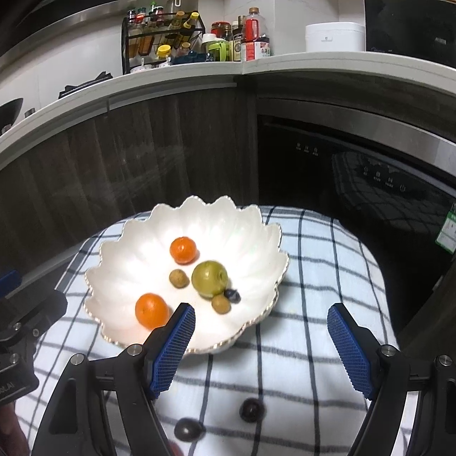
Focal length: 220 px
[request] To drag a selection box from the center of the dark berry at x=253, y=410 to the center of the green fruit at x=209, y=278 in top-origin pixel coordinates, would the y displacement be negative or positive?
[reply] Negative
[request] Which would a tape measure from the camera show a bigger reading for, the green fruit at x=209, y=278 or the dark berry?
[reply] The green fruit
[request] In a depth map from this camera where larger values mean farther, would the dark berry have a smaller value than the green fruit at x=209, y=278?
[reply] Yes
